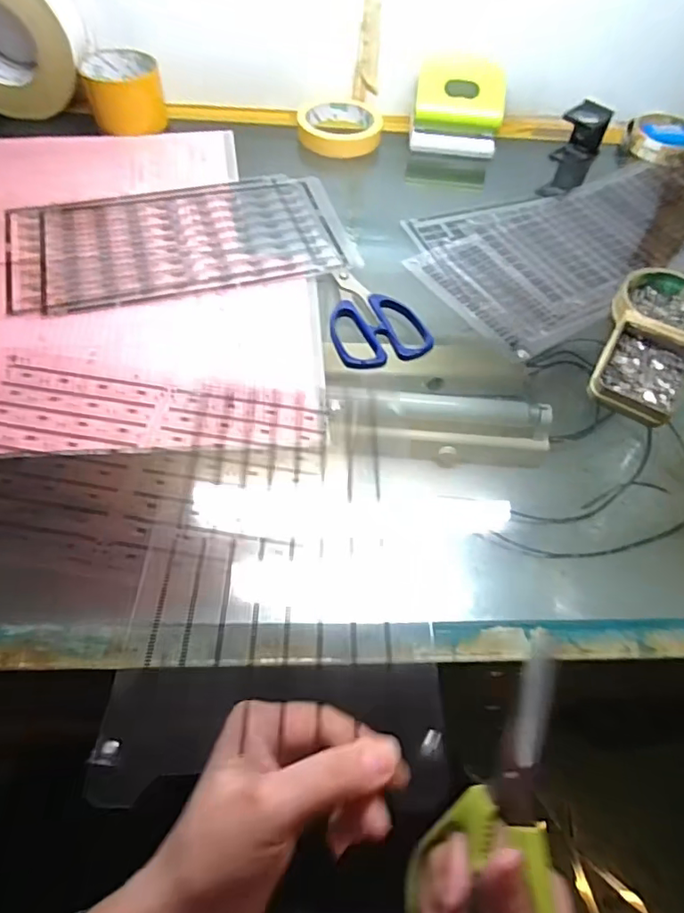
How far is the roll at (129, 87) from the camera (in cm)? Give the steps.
Endpoints: (83, 91), (163, 91)
True size: about 8.7 cm
Size in the image = 163 - 83 = 80 px
Focal length: about 530 px
Depth = focal length * true size / size in the image = 530 * 8.7 / 80 = 57.6 cm
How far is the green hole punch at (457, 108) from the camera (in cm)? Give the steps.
Endpoints: (458, 56), (458, 158)
True size: about 11.5 cm
Size in the image = 158 - 56 = 102 px
Depth = focal length * true size / size in the image = 530 * 11.5 / 102 = 59.8 cm
